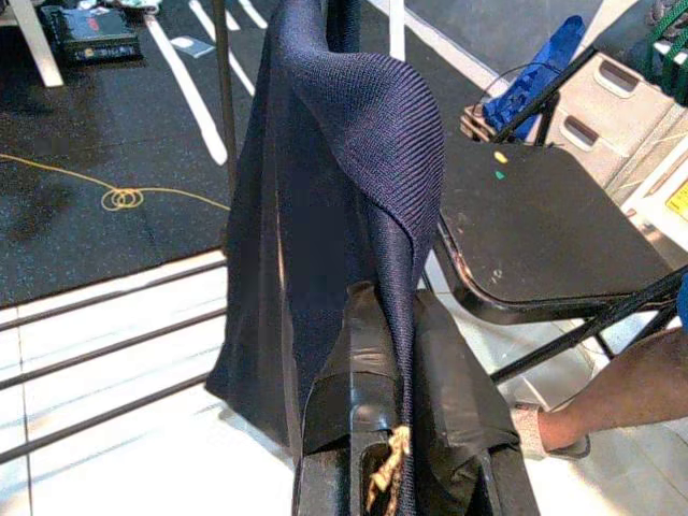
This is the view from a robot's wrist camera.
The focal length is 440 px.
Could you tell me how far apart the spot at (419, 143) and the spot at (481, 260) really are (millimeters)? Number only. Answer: 480
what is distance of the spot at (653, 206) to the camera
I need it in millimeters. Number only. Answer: 1051
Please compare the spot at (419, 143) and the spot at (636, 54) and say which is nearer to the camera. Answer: spot at (419, 143)
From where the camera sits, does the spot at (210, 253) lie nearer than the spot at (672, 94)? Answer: No
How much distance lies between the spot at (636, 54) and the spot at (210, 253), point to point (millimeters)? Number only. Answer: 858
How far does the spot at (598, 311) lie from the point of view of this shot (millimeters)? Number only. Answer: 566
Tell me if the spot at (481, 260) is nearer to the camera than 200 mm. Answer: No
